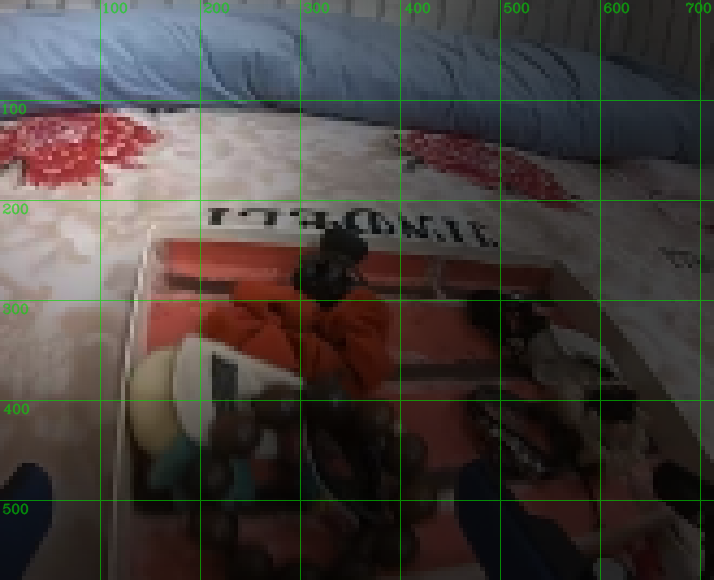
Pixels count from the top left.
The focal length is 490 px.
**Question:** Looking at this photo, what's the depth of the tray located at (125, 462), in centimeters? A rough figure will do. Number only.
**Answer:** 17

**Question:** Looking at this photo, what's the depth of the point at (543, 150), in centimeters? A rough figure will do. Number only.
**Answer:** 84

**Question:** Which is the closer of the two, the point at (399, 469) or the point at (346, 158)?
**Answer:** point at (399, 469)

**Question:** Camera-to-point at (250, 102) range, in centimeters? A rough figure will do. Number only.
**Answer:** 69

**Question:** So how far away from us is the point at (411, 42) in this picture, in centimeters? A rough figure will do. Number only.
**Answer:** 80

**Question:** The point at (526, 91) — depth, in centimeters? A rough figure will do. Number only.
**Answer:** 80

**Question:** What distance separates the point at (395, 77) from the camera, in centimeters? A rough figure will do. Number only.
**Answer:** 73

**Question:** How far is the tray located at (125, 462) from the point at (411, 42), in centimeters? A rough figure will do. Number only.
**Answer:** 83

